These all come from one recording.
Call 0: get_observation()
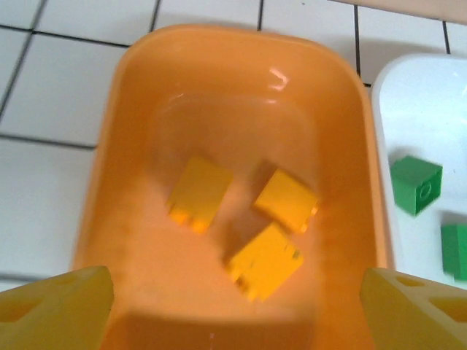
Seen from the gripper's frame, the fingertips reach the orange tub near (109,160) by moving 7.3 centimeters to the left, 0.6 centimeters up and 8.4 centimeters forward.
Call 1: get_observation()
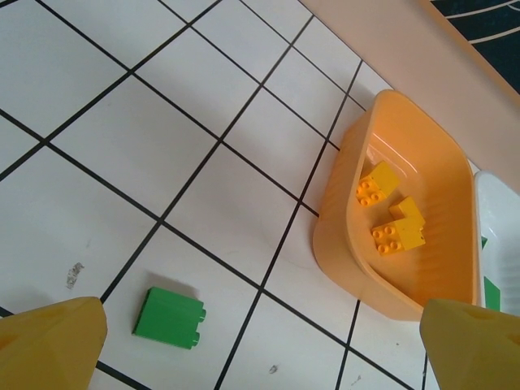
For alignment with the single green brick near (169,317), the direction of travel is left.
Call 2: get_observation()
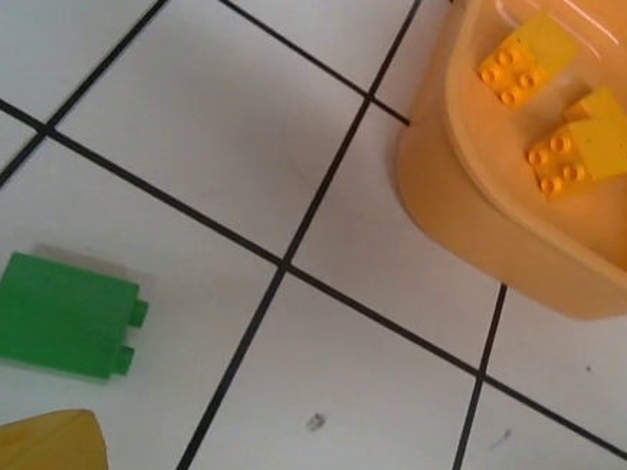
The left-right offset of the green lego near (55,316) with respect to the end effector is 9.9 centimeters to the left.
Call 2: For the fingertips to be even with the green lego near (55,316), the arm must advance 7.3 centimeters.
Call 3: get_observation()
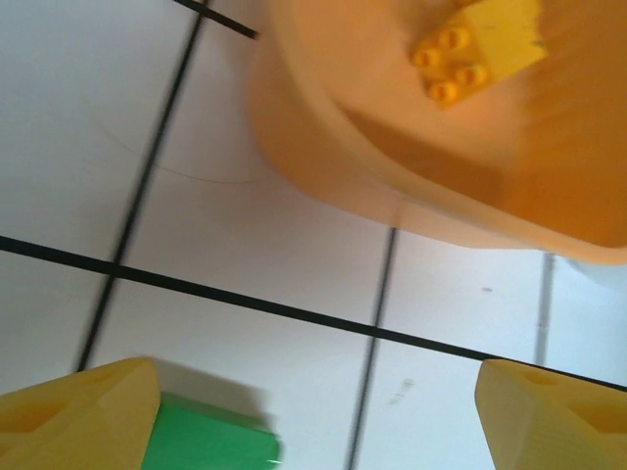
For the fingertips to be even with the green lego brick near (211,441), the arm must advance 1.0 centimeters.
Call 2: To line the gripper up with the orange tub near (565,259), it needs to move 7.2 centimeters to the right.
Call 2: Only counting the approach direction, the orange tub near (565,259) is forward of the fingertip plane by 12.4 centimeters.
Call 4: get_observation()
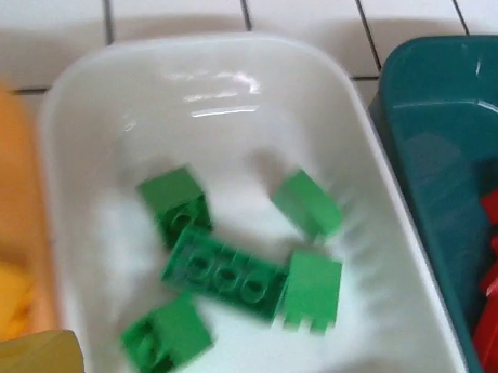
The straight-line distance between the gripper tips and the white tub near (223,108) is 21.1 centimeters.
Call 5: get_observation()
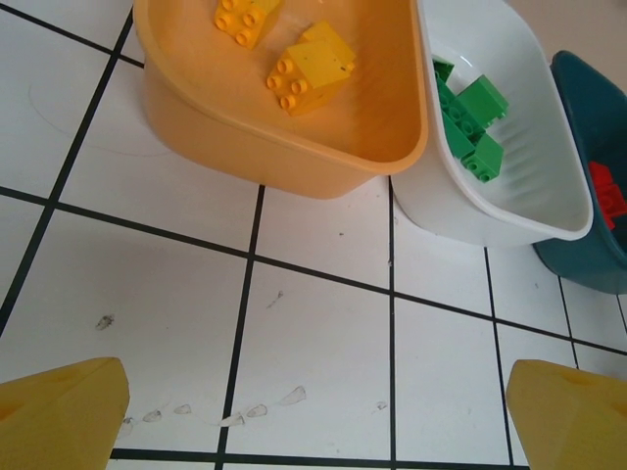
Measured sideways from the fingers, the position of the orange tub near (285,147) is 1.4 centimeters to the left.
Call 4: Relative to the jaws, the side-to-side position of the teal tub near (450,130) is 12.4 centimeters to the right.
